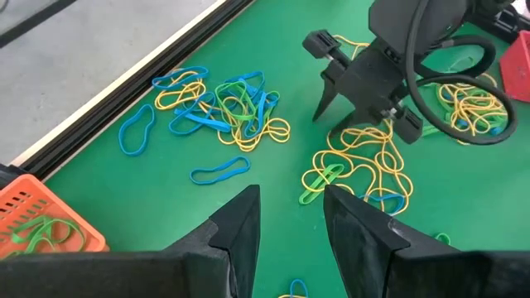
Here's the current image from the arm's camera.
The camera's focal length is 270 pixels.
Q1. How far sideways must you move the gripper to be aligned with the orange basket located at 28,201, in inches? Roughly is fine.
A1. 10 in to the left

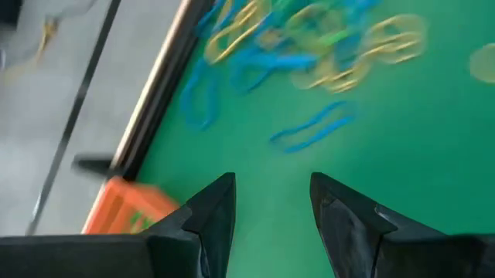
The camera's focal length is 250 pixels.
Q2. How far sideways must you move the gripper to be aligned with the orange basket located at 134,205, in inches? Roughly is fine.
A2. 5 in to the left

